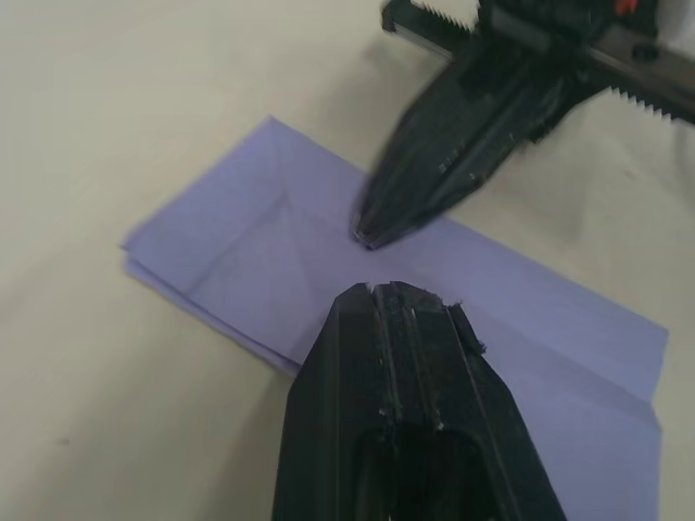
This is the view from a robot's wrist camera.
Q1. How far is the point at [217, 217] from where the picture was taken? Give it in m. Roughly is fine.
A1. about 0.12 metres

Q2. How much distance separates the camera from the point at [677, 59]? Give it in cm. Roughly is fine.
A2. about 11 centimetres

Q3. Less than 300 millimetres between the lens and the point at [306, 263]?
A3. yes

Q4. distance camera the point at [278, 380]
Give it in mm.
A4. about 98 millimetres

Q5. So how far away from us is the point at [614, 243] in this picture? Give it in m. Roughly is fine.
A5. about 0.14 metres

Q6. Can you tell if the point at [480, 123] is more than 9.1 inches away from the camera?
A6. no

